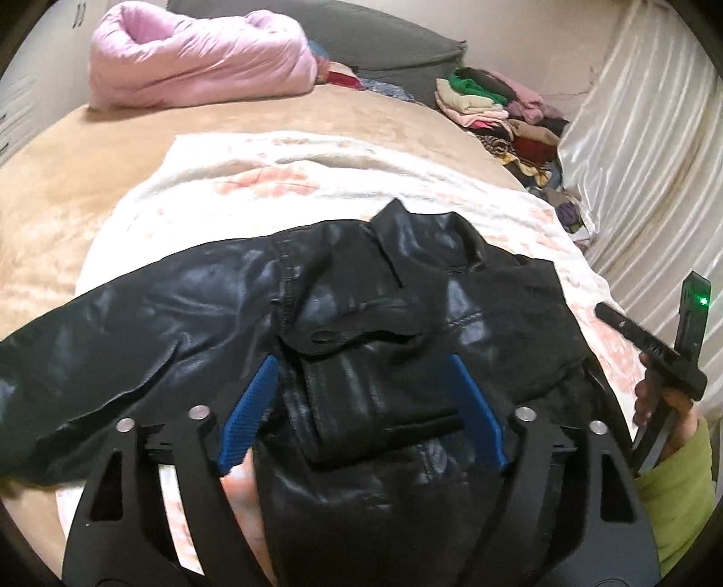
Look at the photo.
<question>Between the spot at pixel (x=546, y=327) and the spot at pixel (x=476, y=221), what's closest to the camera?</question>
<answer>The spot at pixel (x=546, y=327).</answer>
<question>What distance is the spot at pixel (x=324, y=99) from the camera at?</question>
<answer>855 mm.</answer>
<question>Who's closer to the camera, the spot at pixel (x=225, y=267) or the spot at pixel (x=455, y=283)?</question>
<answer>The spot at pixel (x=225, y=267).</answer>
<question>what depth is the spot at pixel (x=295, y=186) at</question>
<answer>354 mm.</answer>
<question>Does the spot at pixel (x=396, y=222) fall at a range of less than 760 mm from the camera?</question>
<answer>Yes.</answer>
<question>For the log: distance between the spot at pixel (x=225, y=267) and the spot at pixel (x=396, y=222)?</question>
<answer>200 mm.</answer>
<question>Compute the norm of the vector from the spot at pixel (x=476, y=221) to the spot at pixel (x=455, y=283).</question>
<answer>250 mm.</answer>
